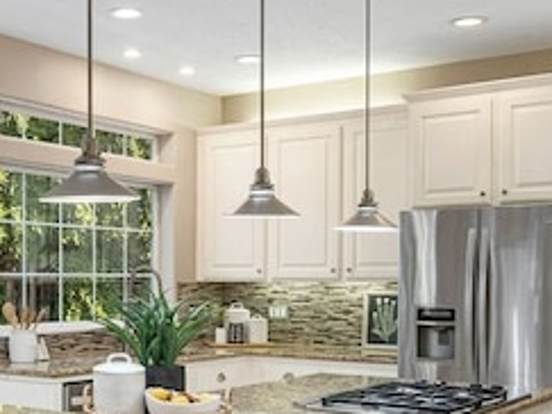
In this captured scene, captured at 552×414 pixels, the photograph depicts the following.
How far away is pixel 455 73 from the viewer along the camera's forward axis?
19.5ft

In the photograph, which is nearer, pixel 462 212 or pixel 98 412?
pixel 98 412

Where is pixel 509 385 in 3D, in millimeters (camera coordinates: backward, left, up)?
(-4890, -1193, -933)

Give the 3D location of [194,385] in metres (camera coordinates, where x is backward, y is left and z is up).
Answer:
(-5.52, 0.50, -1.10)

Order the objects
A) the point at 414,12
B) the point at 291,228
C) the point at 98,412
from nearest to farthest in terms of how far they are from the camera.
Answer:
1. the point at 98,412
2. the point at 414,12
3. the point at 291,228

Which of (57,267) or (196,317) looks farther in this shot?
(57,267)

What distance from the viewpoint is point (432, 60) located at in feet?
19.3

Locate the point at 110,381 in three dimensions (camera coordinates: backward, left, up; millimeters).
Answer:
(-2470, 461, -486)

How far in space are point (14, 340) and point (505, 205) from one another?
2720 mm

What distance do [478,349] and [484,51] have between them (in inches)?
71.4

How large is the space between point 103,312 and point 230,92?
195 centimetres

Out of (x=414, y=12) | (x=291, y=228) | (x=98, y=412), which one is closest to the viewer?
(x=98, y=412)

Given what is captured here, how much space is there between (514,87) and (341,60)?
43.7 inches

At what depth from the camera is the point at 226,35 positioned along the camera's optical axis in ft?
16.7

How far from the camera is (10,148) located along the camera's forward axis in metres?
4.95

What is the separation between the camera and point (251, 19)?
481 centimetres

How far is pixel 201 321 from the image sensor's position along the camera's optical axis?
2.85 m

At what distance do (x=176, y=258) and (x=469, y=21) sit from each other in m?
2.43

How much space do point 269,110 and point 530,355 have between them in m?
2.62

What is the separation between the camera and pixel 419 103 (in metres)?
5.39

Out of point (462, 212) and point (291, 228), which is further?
point (291, 228)

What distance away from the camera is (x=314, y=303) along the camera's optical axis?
21.0ft

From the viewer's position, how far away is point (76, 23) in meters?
4.76
